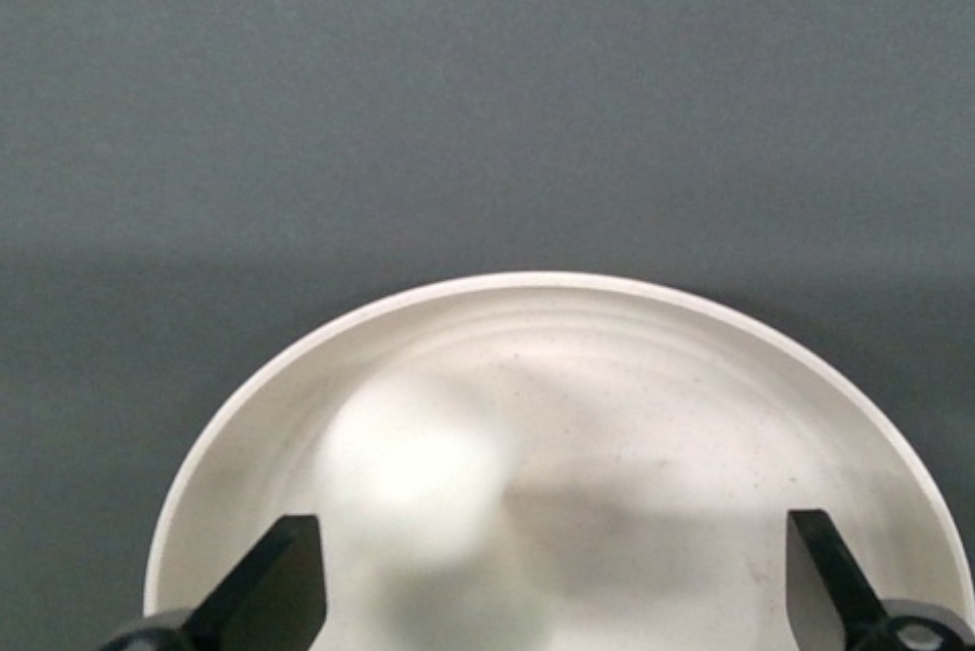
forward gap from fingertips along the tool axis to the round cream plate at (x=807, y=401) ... 2.4 centimetres
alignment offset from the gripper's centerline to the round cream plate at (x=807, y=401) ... right: 5.7 centimetres, up: 2.8 centimetres
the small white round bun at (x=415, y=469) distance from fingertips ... 5.7 centimetres
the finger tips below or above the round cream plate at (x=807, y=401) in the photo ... below
